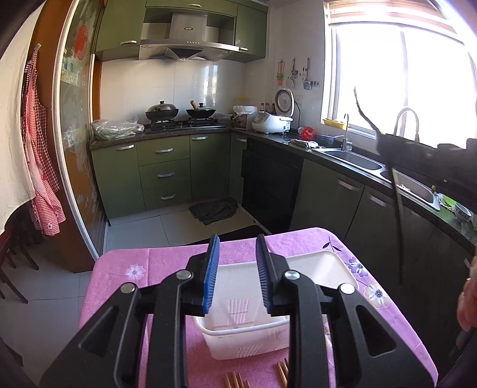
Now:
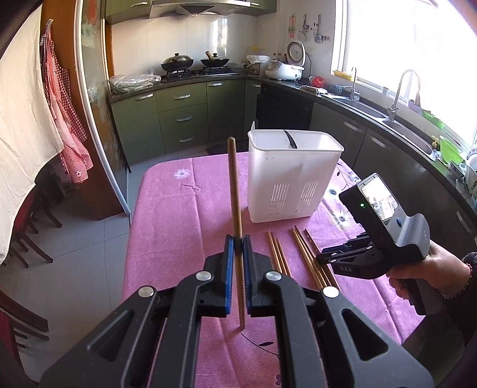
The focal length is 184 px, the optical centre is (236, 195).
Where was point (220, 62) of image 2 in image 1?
[205, 113]
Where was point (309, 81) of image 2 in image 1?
[298, 132]
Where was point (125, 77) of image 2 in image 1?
[107, 123]
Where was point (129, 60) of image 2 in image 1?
[116, 104]
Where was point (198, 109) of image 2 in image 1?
[180, 164]
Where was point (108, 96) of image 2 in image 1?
[89, 142]
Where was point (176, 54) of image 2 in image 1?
[162, 102]
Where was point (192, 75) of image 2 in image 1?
[176, 126]
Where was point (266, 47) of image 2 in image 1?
[253, 97]
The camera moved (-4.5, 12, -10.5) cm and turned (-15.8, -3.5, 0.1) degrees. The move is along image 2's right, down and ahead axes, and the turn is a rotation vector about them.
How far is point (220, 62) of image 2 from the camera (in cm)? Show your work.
Same point in image 1: (205, 113)
Lens distortion: too large to triangulate
Estimated depth ≈ 150.4 cm
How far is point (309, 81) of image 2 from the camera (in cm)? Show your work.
Same point in image 1: (298, 132)
Lens distortion: too large to triangulate
Estimated depth ≈ 134.4 cm
